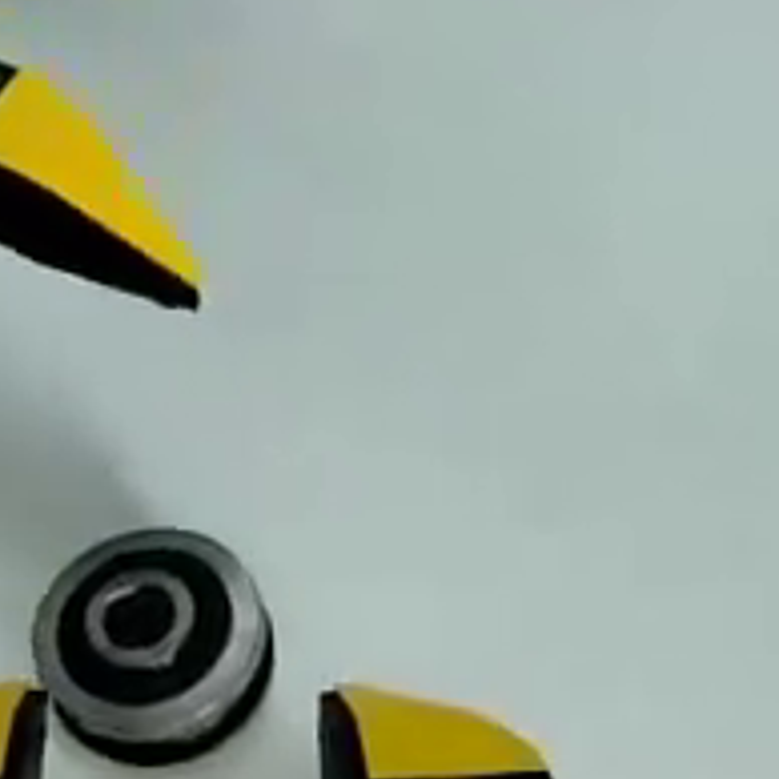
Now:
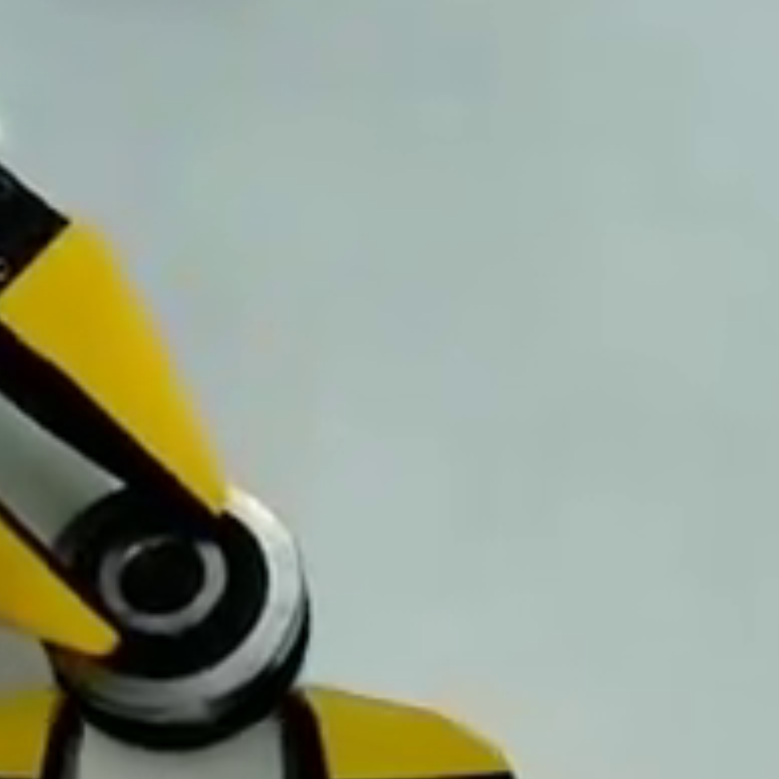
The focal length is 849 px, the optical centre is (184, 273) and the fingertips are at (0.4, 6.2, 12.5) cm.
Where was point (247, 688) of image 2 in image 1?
[213, 707]
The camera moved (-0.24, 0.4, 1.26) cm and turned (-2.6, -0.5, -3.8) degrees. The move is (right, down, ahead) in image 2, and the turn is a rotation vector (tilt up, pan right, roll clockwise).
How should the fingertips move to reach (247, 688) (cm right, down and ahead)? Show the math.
Match in image 1: (213, 707)
Lens distortion: too large to triangulate
Depth by eye ≈ 11.1 cm
Right of the camera ≈ 0.9 cm
Down from the camera ≈ 5.9 cm
From the fingertips = (right, down, depth) − fingertips = (0.9, 5.9, 11.1) − (0.4, 6.2, 12.5) = (0.5, -0.3, -1.4) cm
Between the fingers? yes
